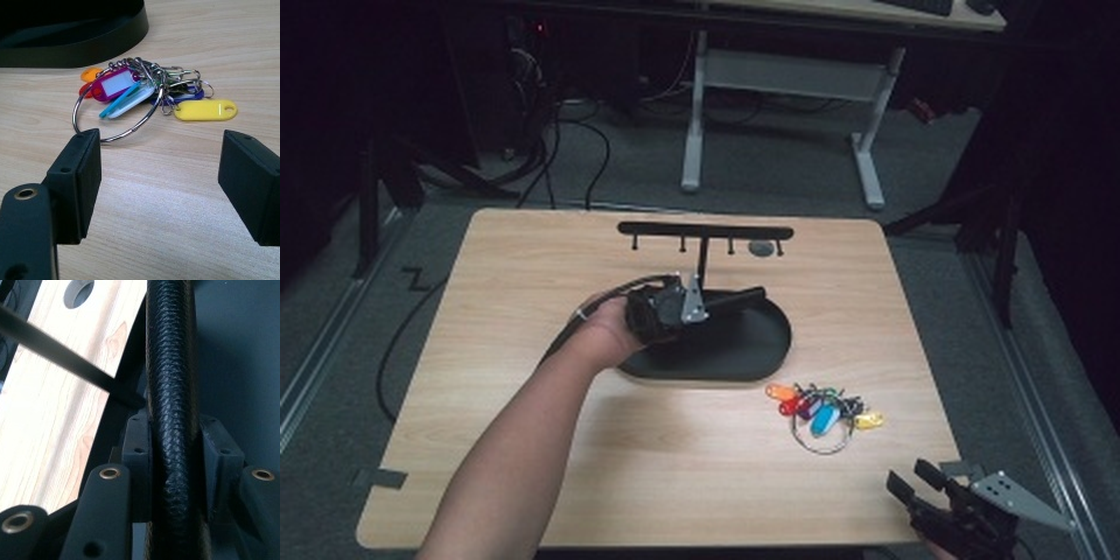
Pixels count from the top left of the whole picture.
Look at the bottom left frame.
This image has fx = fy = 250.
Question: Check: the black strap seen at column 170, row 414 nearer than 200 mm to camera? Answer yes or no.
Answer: yes

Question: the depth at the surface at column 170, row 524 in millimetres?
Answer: 84 mm

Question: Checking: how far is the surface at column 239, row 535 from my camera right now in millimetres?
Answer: 72 mm

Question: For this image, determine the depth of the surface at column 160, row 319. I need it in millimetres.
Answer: 107 mm

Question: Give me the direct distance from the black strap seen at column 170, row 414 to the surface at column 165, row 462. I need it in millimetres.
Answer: 17 mm

